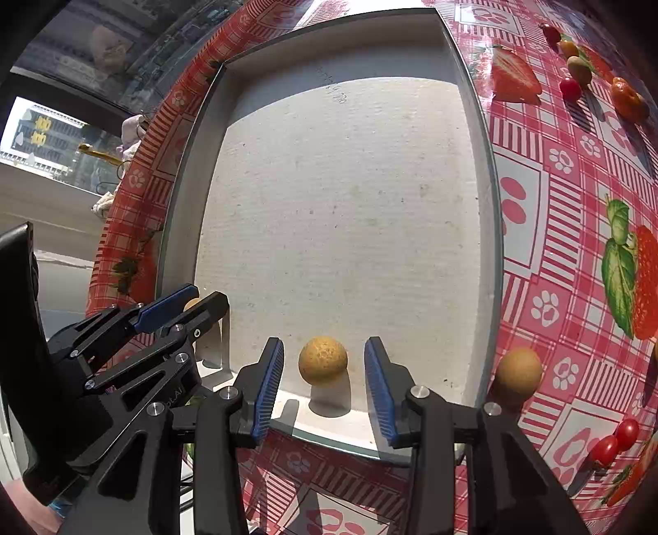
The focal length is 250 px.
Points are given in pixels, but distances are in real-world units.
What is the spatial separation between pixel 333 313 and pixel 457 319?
0.067m

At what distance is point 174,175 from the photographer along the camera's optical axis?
8.09 inches

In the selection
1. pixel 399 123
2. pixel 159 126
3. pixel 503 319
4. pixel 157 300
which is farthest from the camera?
pixel 159 126

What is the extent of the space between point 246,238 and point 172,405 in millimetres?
119

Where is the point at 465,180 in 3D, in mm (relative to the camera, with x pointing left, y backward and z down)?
(-77, -114, -54)

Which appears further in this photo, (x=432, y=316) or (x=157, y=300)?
(x=157, y=300)

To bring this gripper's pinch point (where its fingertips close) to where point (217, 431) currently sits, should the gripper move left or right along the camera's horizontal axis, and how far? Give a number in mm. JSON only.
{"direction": "left", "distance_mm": 31}

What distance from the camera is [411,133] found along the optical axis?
0.128 meters

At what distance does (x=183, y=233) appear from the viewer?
185mm

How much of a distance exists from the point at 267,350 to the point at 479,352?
0.099 metres

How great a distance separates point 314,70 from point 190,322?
22.0 centimetres

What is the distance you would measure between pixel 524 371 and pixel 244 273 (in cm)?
17.3

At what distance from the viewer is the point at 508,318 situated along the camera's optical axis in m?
0.103

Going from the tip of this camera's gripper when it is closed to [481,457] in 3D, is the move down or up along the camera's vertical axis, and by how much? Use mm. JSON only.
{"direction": "down", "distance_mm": 17}

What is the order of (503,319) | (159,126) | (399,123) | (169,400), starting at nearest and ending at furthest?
(169,400)
(503,319)
(399,123)
(159,126)

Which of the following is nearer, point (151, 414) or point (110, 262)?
point (151, 414)

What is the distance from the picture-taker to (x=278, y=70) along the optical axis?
0.178m

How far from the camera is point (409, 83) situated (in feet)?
0.424

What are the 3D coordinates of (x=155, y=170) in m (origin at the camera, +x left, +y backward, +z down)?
(0.167, -0.194, -0.110)

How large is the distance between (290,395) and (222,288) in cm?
9.0

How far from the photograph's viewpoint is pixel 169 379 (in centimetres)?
8.7

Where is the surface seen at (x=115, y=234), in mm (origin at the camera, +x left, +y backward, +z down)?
(199, -179, -45)

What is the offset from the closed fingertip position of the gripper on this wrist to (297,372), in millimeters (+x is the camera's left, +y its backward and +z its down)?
(17, -16, 19)

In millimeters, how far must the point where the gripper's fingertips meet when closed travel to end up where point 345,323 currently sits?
18

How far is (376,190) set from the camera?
0.441 ft

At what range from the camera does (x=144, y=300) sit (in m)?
0.214

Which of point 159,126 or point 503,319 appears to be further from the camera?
point 159,126
